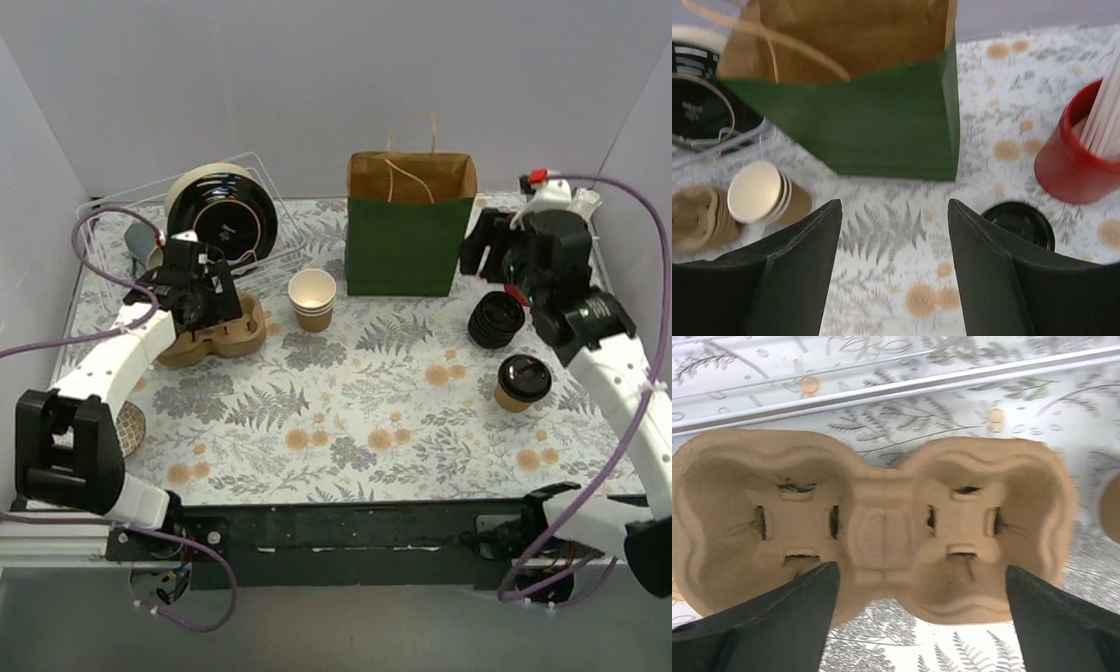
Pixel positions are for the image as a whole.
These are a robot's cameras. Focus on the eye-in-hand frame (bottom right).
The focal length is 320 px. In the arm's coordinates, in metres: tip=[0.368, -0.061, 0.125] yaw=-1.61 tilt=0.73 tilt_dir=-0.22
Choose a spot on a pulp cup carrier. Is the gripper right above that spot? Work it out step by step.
Pulp cup carrier: pixel (874, 530)
Where the gripper would land: (915, 559)
Error right in the picture ≈ -0.021 m
Error up in the picture ≈ 0.016 m
Picture right, in the arm's axes = (cos(yaw), sin(yaw)) = (cos(-1.61), sin(-1.61)) = (-0.039, -0.999)
Picture up, in the arm's axes = (-sin(yaw), cos(yaw)) = (0.999, -0.039)
Move = error right × picture right + error up × picture up = -0.021 × (-0.039, -0.999) + 0.016 × (0.999, -0.039) = (0.017, 0.020) m
New position = tip + move = (0.368, -0.061) + (0.017, 0.020) = (0.385, -0.041) m
Distance to move = √(0.017² + 0.020²) = 0.026 m
Lined up (within 0.02 m)? 0.026 ≥ 0.02, so no
